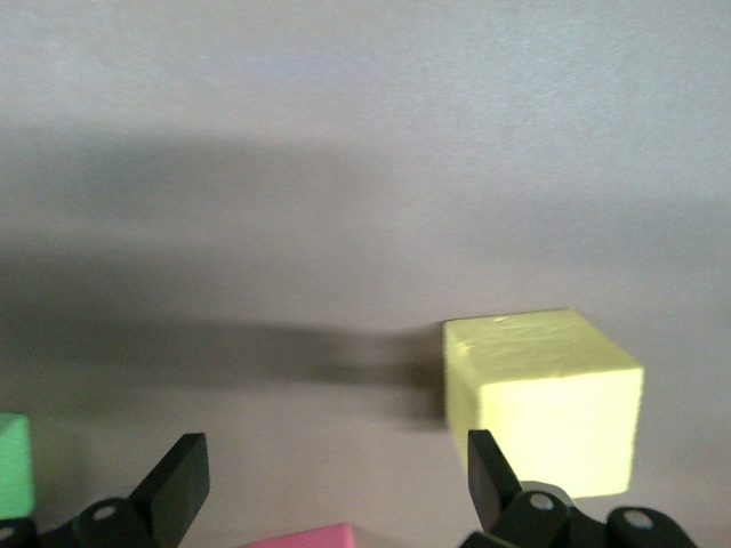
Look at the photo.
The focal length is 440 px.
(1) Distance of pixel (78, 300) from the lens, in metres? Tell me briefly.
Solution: From the viewpoint of this photo, pixel (78, 300) is 0.205 metres away.
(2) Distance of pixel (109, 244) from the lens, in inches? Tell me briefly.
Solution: Pixel (109, 244) sits 7.8 inches from the camera.
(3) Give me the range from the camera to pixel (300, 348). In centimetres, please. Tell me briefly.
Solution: The camera is separated from pixel (300, 348) by 21.8 centimetres.
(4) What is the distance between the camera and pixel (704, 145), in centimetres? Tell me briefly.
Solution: Seen from the camera, pixel (704, 145) lies at a depth of 19.5 centimetres.
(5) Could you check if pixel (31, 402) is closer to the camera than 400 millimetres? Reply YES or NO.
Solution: YES
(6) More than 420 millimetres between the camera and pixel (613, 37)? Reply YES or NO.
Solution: NO
